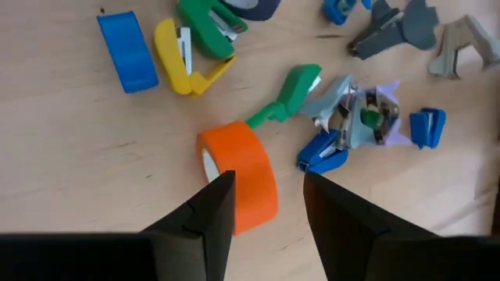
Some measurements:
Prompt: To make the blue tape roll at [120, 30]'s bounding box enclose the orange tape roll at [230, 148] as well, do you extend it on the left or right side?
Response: Right

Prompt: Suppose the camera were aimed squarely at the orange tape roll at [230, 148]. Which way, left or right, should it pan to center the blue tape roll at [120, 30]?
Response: Left

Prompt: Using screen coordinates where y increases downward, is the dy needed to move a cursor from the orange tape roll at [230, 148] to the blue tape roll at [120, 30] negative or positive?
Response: Negative

